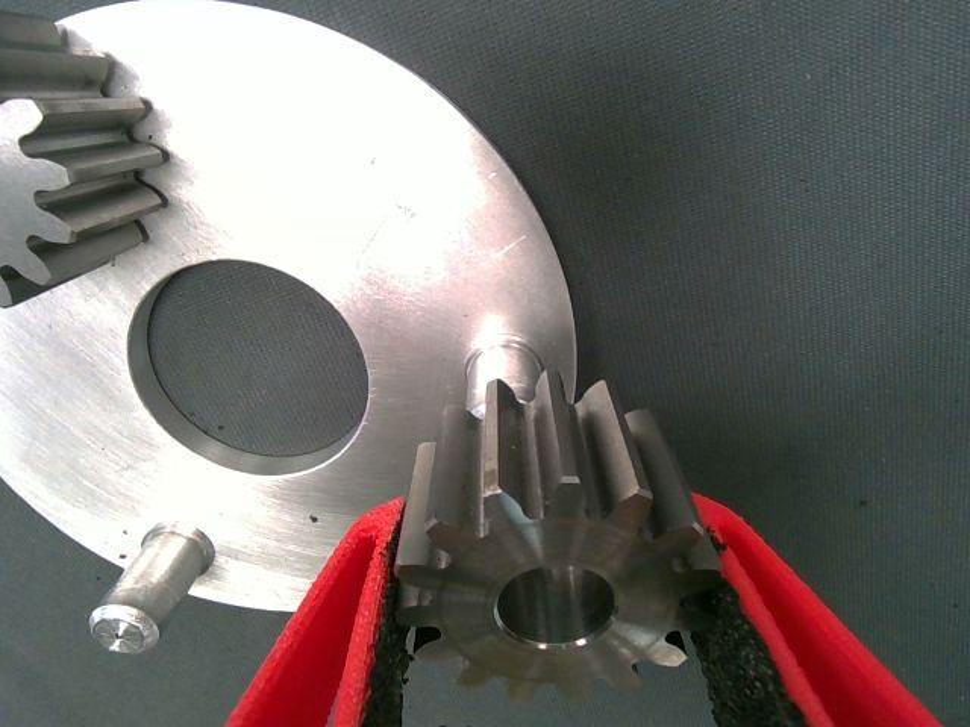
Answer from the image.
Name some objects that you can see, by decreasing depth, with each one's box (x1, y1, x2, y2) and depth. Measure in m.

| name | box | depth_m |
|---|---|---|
| metal pin | [89, 523, 215, 653] | 0.120 |
| round metal plate | [0, 2, 574, 609] | 0.104 |

